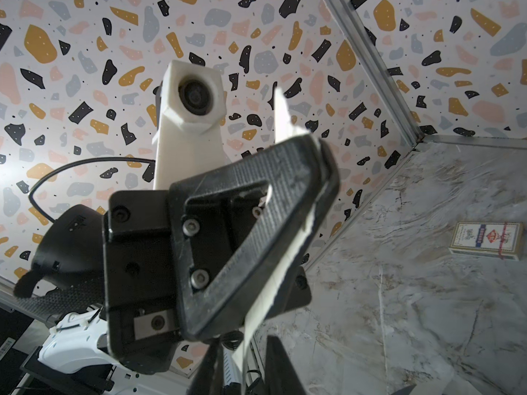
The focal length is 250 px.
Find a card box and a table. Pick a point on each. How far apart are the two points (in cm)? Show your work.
Card box: at (487, 241), depth ≈ 41.8 cm
Table: at (469, 334), depth ≈ 37.7 cm
Offset across the image ≈ 14.5 cm
Depth offset = 41.8 - 37.7 = 4.1 cm
Total distance = √(offset across the image² + depth offset²) = √(14.5² + 4.1²) = 15.1 cm
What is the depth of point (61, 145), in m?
0.57
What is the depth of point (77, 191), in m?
0.60
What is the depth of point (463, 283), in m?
0.42
